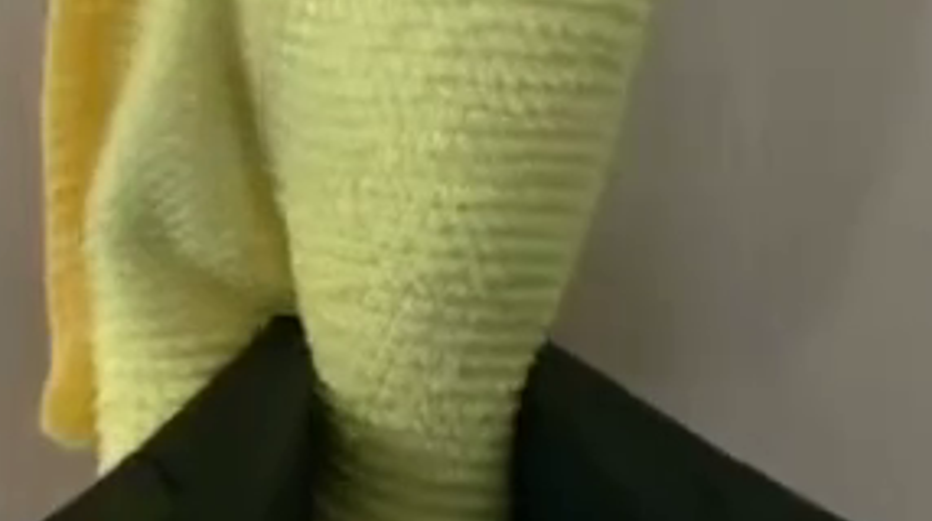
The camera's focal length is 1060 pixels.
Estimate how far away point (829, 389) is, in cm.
10.5
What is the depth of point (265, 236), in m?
0.09
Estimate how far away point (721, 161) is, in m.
0.10
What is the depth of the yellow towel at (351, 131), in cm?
9.2
